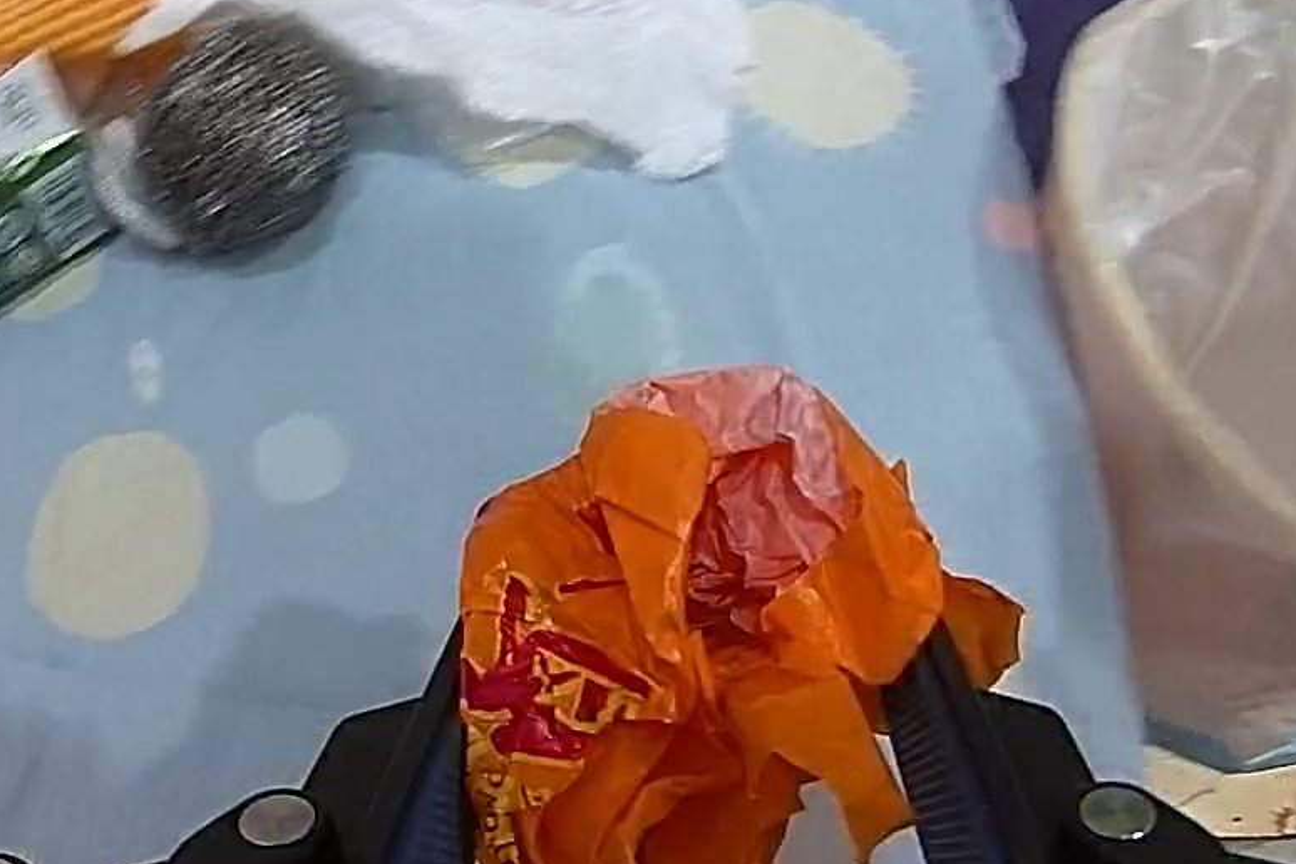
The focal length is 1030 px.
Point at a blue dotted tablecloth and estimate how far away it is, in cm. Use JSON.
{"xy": [185, 605], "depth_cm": 21.2}
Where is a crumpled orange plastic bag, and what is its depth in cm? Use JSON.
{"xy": [705, 690], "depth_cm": 9.2}
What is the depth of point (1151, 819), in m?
0.07
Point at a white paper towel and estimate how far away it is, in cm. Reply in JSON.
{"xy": [556, 37], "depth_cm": 28.4}
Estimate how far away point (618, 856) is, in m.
0.09
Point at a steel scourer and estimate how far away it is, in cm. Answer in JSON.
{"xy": [243, 146], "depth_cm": 23.4}
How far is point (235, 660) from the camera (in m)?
0.21
